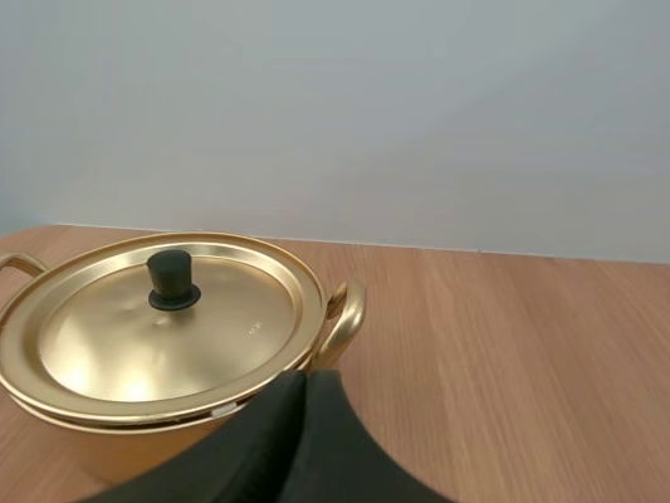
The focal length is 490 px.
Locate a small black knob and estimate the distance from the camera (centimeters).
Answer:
(174, 281), 24.0 centimeters

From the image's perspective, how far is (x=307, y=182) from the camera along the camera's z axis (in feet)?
1.567

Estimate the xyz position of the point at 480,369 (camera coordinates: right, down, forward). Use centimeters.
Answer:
(10.4, 8.4, 34.1)

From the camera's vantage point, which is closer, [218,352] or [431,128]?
[218,352]

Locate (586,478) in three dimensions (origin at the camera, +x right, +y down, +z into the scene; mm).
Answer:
(142, 128, 263)

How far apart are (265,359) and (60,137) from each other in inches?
14.72

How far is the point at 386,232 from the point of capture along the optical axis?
497 millimetres

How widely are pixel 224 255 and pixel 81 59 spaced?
0.250m

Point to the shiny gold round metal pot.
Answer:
[107, 450]

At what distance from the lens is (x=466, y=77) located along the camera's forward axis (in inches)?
16.48

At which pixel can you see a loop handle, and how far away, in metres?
[343,321], 0.218 metres

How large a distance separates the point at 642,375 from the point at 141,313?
0.339m

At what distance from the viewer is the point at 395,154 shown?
0.457 metres

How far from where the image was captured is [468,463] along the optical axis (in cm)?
27.1

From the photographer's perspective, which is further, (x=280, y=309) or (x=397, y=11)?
(x=397, y=11)

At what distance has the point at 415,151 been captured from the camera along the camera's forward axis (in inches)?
17.90

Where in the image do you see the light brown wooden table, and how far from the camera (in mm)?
[556, 382], 331 mm

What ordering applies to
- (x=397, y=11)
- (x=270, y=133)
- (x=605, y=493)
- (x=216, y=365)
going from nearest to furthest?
(x=216, y=365), (x=605, y=493), (x=397, y=11), (x=270, y=133)

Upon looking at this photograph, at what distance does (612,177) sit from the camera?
17.79 inches

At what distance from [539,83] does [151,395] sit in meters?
0.389

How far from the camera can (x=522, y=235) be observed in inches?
19.23
